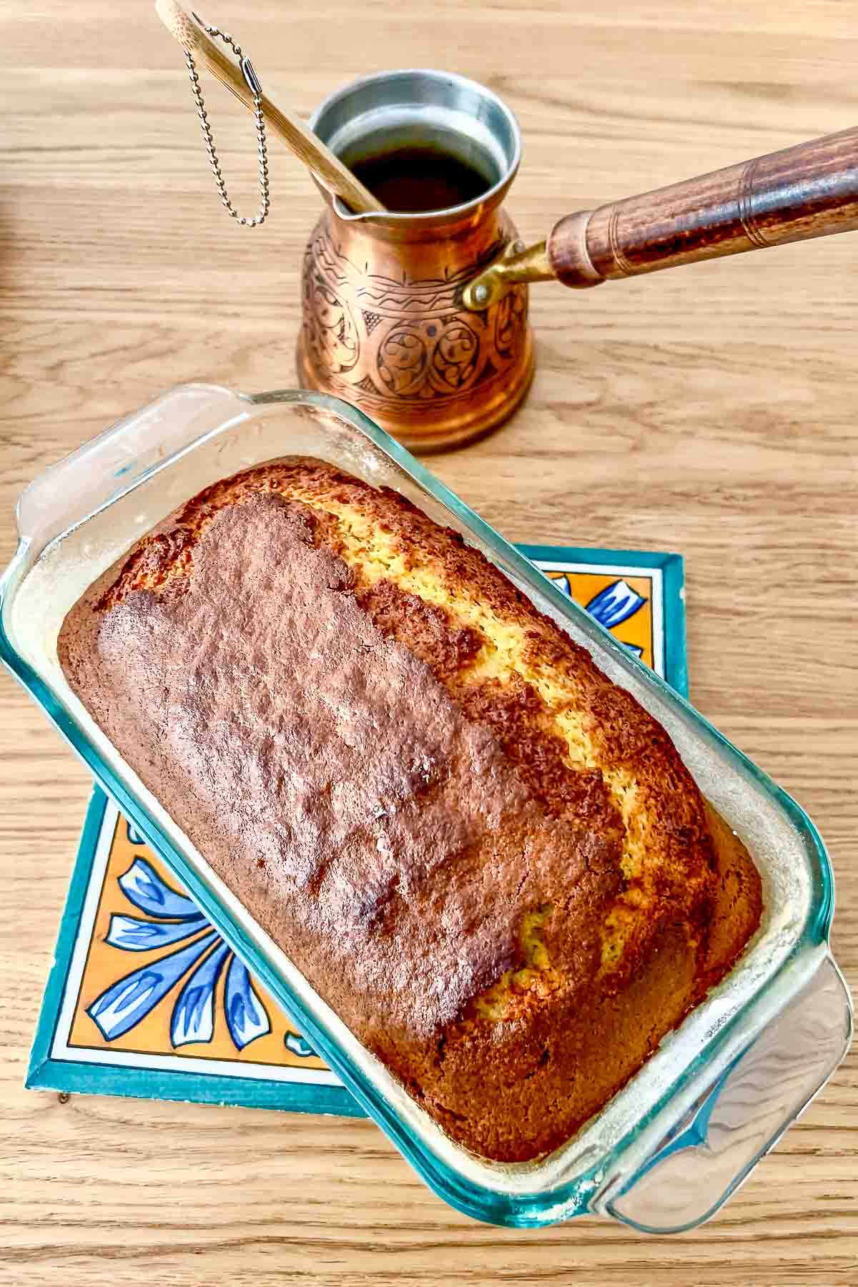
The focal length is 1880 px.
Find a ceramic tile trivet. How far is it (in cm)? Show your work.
Position in the image: (191, 978)
Edge pixels: (32, 1087), (681, 561)
Apparent size = sqrt((681 - 32)**2 + (1087 - 561)**2) = 835 px
Physical size ~ 27.6 cm
Depth = focal length * physical size / apparent size = 1880 * 27.6 / 835 = 62.1 cm
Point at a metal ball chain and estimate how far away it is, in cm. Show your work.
Position in the image: (209, 135)
Edge pixels: (196, 14), (252, 225)
Apparent size = sqrt((252 - 196)**2 + (225 - 14)**2) = 218 px
Physical size ~ 6.9 cm
Depth = focal length * physical size / apparent size = 1880 * 6.9 / 218 = 59.5 cm
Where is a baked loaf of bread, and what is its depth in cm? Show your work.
Position in the image: (418, 791)
Edge pixels: (161, 524), (655, 1044)
Apparent size = sqrt((655 - 161)**2 + (1044 - 524)**2) = 717 px
Physical size ~ 21.5 cm
Depth = focal length * physical size / apparent size = 1880 * 21.5 / 717 = 56.4 cm
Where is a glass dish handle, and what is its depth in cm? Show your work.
Position in the image: (122, 458)
Edge pixels: (19, 525), (228, 389)
Apparent size = sqrt((228 - 19)**2 + (525 - 389)**2) = 249 px
Physical size ~ 8.4 cm
Depth = focal length * physical size / apparent size = 1880 * 8.4 / 249 = 63.4 cm
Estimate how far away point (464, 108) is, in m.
0.661
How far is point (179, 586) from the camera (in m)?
0.597
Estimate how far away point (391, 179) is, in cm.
67.3
